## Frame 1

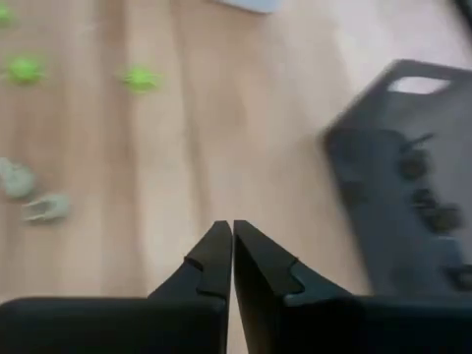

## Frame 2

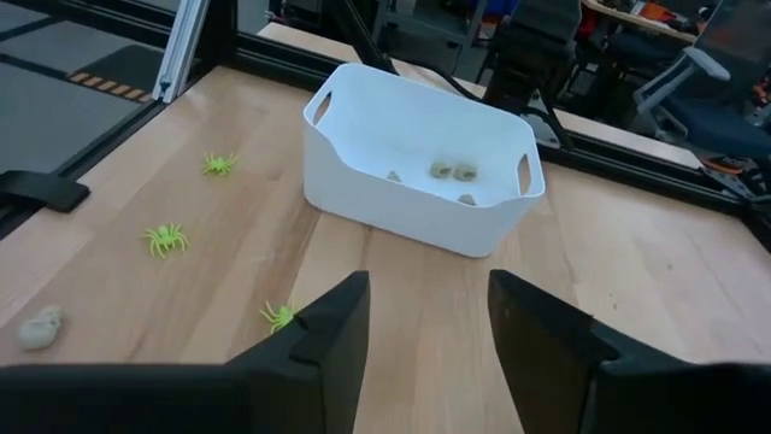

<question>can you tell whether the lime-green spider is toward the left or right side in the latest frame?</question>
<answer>left</answer>
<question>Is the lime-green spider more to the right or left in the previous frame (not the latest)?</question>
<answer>left</answer>
